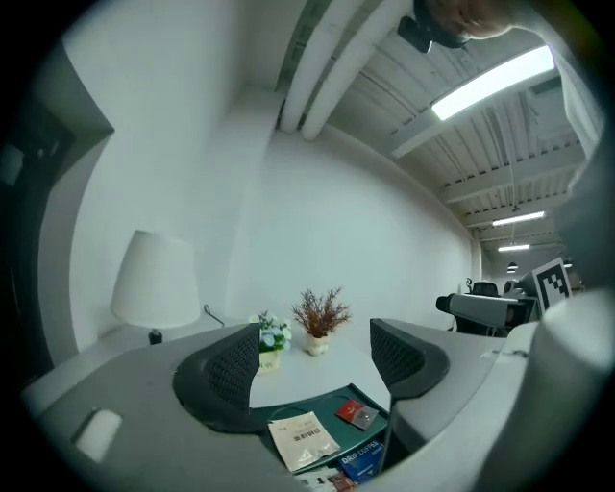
(1) Compare the depth of point (320, 119) and point (415, 239). Which is farther?
Solution: Point (415, 239).
(2) Is point (382, 283) nearer to the point the photo was taken from than point (268, 224)? Reply YES or NO.
Solution: NO.
(3) how much farther is point (252, 253) compared to point (176, 232)
Round it. Spell it out.
Solution: Thirty-seven centimetres.
